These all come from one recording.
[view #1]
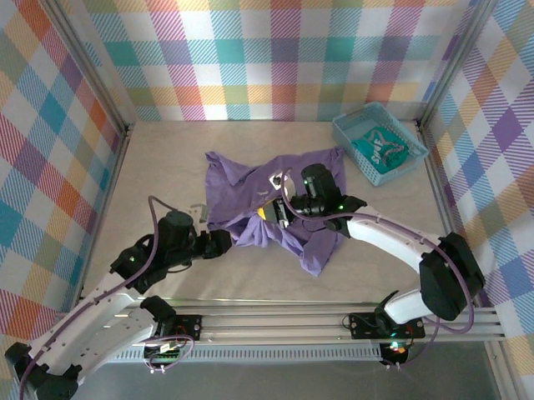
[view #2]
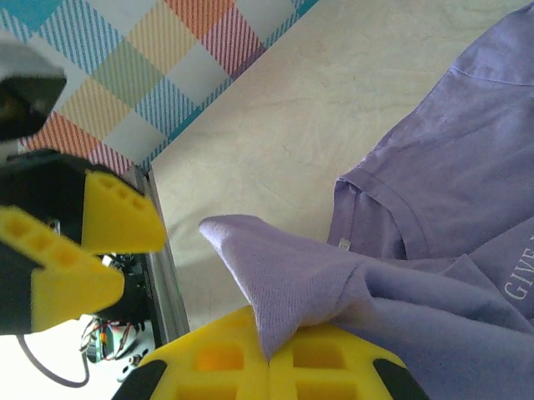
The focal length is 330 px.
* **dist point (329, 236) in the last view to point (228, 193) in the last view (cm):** 17.3
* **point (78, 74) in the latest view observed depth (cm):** 53.1
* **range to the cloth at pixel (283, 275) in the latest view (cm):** 8.3
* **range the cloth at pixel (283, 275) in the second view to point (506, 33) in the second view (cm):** 35.7
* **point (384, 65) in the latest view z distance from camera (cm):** 39.0
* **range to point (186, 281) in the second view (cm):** 40.7
